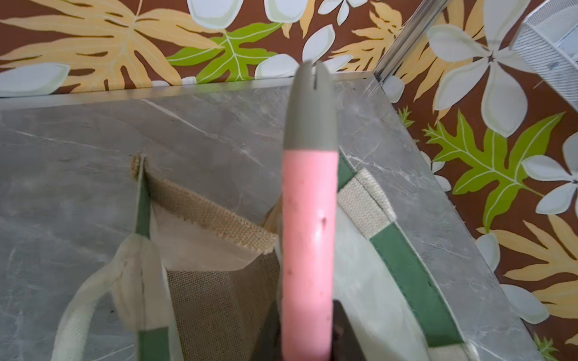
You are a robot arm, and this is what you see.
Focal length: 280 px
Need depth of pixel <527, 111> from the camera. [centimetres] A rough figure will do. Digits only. 44
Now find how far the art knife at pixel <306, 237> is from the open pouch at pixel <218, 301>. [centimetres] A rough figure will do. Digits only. 31
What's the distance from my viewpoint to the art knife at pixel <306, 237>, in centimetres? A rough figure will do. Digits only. 6
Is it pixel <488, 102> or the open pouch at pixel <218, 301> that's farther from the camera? pixel <488, 102>
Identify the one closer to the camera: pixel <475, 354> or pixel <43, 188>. pixel <475, 354>
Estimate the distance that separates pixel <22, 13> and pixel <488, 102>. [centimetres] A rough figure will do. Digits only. 69
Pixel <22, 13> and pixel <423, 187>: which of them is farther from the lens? pixel <423, 187>
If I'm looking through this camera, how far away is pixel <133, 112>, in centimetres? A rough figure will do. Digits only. 42
